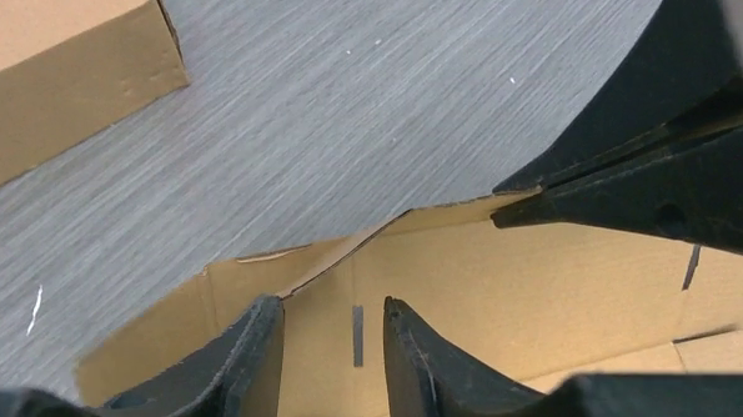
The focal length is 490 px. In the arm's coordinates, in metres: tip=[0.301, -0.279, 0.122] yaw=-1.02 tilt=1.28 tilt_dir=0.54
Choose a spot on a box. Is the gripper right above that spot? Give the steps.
Box: pixel (61, 40)
Spot straight below the gripper: (327, 368)
Error right in the picture ≈ -0.130 m
Error up in the picture ≈ 0.140 m
Picture right, in the arm's axes = (cos(yaw), sin(yaw)) = (cos(-1.02), sin(-1.02)) = (0.523, -0.852)
Picture up, in the arm's axes = (-sin(yaw), cos(yaw)) = (0.852, 0.523)
Move = error right * picture right + error up * picture up = -0.130 * (0.523, -0.852) + 0.140 * (0.852, 0.523) = (0.051, 0.184) m
Target = tip + move = (0.301, -0.279) + (0.051, 0.184) = (0.352, -0.095) m
Distance to move = sqrt(0.051^2 + 0.184^2) = 0.191 m
Lined up (within 0.02 m)? 0.191 >= 0.02, so no
